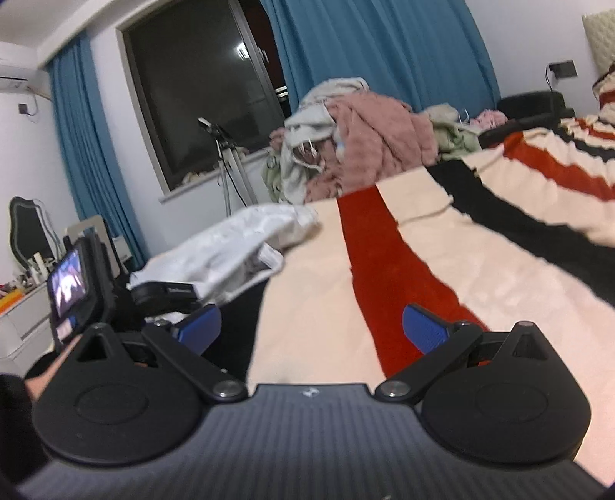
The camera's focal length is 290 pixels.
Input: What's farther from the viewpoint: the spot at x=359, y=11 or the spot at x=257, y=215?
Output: spot at x=359, y=11
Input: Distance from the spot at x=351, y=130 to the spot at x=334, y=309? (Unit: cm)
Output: 94.5
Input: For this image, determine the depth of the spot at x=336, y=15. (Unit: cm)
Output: 136.1
